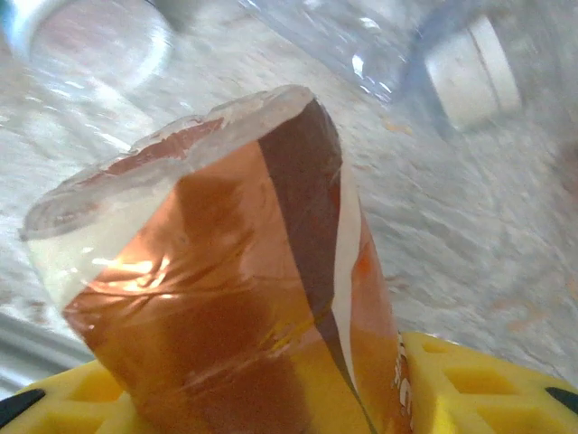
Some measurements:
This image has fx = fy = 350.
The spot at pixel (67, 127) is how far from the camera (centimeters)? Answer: 21.4
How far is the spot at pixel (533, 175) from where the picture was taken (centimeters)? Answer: 13.2
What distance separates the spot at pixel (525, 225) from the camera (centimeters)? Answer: 13.5
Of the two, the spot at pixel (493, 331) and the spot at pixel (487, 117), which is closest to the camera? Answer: spot at pixel (487, 117)
